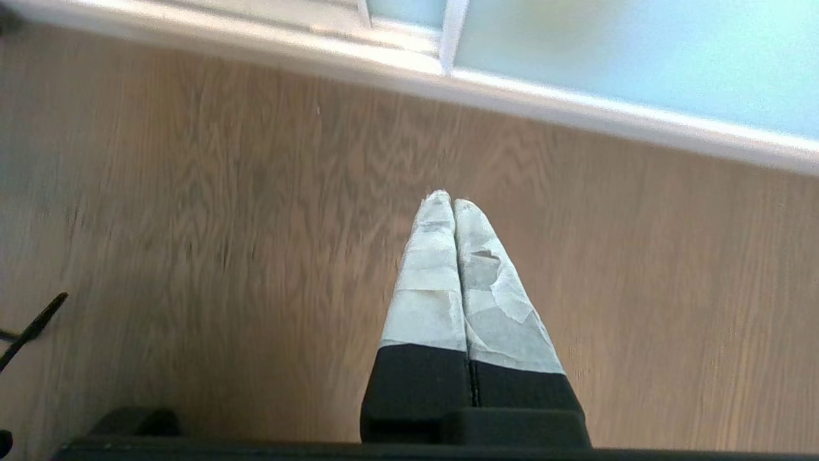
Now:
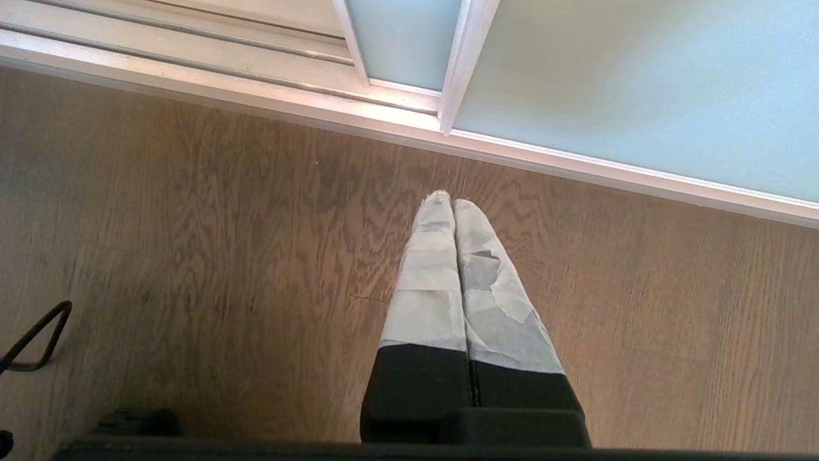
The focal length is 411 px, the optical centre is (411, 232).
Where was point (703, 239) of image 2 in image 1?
[704, 186]
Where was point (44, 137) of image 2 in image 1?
[44, 86]
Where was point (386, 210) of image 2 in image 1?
[388, 158]
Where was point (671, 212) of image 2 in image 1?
[672, 160]
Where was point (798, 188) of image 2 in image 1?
[799, 121]
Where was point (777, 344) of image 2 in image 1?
[778, 292]
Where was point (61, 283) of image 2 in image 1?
[62, 232]
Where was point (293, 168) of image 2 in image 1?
[294, 116]
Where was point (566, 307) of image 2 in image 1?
[568, 254]
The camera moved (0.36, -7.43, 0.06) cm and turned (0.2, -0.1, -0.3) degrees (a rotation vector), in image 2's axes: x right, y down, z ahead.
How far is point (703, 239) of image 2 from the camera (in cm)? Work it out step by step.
Match in image 1: (704, 186)
Lens distortion: small
With the camera's turn undone = (704, 186) rotated by (-0.2, 0.1, 0.3) degrees = (705, 189)
Shift in y = 189 - 239 = -50 px
Pixels from centre = 189 - 232 = -43 px
Depth = (focal length * move down - pixels from centre * move ahead) / shift = (411 * (-7.43) - (-43) * 0.06) / (-50) = (-3053.73 - (-2.58)) / (-50) = -3051.15 / (-50) = 61.0 cm
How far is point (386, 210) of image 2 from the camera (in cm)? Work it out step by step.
Match in image 1: (388, 158)
Lens distortion: small
With the camera's turn undone = (388, 158) rotated by (-0.2, 0.1, 0.3) degrees = (389, 159)
Shift in y = 159 - 210 = -51 px
Pixels from centre = 159 - 232 = -73 px
Depth = (focal length * move down - pixels from centre * move ahead) / shift = (411 * (-7.43) - (-73) * 0.06) / (-51) = (-3053.73 - (-4.38)) / (-51) = -3049.35 / (-51) = 59.8 cm
